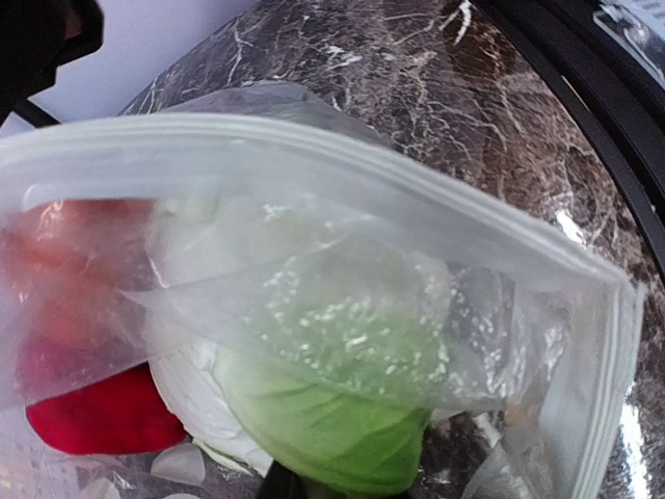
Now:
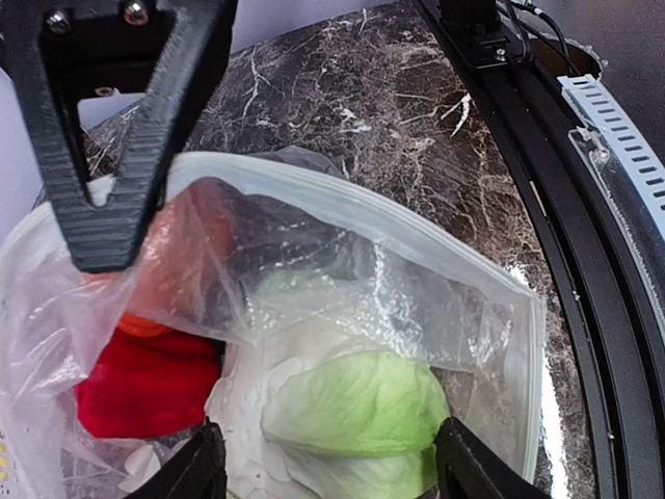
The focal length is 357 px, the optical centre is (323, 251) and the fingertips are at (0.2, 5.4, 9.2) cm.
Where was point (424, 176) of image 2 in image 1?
[429, 91]
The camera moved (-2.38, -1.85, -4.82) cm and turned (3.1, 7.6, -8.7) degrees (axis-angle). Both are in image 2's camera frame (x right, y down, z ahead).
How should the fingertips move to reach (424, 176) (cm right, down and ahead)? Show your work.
Match in image 1: (429, 91)
Lens distortion: too large to triangulate
Depth by eye: about 24.0 cm
Right of the camera: about 7.1 cm
Down from the camera: about -5.2 cm
From the fingertips = (right, down, depth) - fingertips = (7.1, -5.2, 24.0) - (0.2, 5.4, 9.2) = (6.9, -10.6, 14.8) cm
Between the fingers? no
